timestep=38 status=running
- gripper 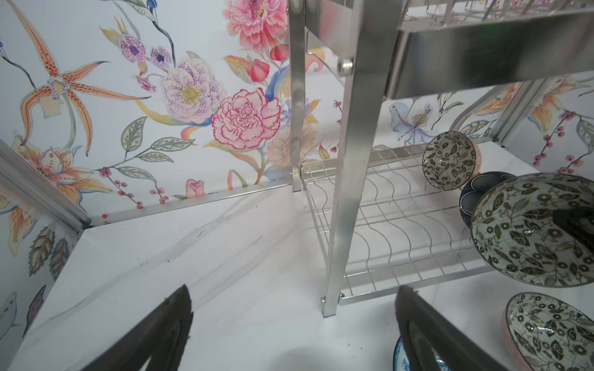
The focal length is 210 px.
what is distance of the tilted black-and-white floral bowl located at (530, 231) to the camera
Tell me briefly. That's 25.1 cm.
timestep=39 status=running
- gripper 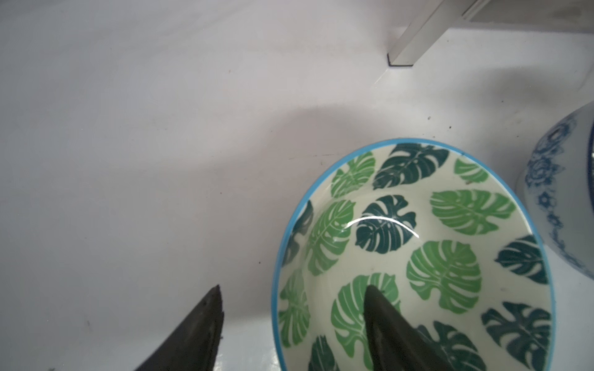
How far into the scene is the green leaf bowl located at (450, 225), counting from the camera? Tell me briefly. About 11.8 cm from the camera.
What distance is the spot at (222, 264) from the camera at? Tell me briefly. The camera is 12.7 cm from the spot at (222, 264).
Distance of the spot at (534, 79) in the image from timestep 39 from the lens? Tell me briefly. 17.3 cm, roughly.
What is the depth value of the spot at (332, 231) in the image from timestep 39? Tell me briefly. Its depth is about 12.7 cm.
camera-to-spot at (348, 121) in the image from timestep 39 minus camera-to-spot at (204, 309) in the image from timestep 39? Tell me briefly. Around 6.9 cm deeper.
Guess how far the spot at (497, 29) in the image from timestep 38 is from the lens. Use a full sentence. The camera is 9.6 cm from the spot at (497, 29) in the image from timestep 38.
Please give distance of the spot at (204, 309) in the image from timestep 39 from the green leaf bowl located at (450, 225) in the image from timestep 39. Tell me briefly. ~13.0 cm
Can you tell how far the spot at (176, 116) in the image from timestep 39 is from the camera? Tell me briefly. 13.4 cm, roughly.
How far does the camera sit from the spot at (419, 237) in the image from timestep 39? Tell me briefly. I'd say 13.1 cm.
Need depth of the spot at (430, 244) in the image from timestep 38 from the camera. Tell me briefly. About 40.6 cm from the camera.
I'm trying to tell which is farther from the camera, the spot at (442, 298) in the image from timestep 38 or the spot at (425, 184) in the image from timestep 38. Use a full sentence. The spot at (425, 184) in the image from timestep 38 is more distant.
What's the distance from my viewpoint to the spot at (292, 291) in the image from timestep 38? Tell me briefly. Close to 36.5 cm.
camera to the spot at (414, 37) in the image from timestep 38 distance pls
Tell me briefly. 9.4 cm from the camera.
